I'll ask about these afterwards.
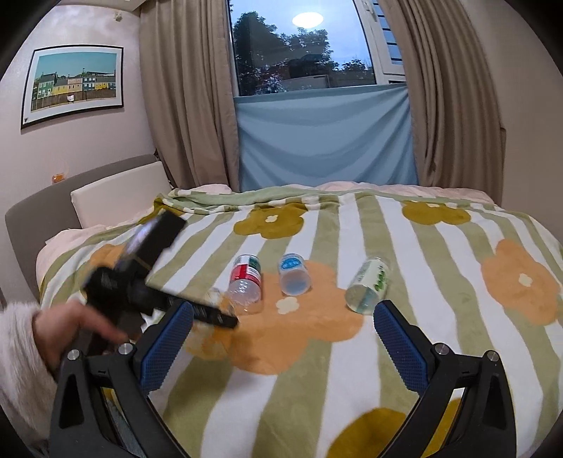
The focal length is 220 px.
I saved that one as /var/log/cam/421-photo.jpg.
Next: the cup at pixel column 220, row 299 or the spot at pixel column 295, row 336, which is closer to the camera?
the cup at pixel column 220, row 299

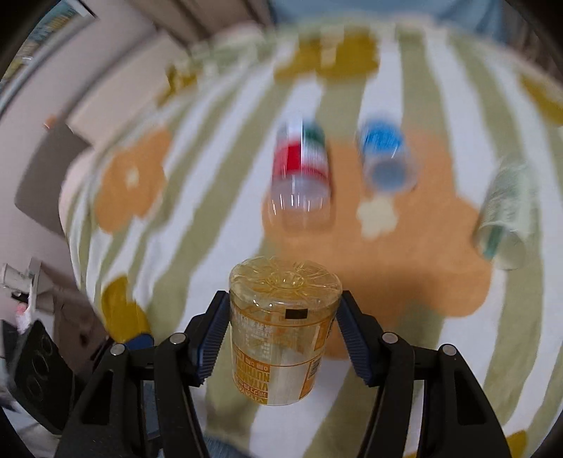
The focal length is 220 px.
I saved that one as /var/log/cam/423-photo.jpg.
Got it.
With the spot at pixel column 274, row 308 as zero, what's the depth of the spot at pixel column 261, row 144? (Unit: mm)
~231 mm

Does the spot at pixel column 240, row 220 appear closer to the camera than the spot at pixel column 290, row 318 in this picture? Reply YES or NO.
NO

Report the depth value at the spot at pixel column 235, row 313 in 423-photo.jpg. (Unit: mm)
~93 mm

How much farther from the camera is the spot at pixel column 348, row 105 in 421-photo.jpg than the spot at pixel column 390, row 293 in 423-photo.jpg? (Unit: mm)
830 mm

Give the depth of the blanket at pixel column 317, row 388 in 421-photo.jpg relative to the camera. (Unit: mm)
~228 mm

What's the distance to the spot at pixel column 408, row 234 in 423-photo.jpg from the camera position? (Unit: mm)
~185 mm

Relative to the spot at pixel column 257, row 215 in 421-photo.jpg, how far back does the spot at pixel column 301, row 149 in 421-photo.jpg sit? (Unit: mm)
~392 mm

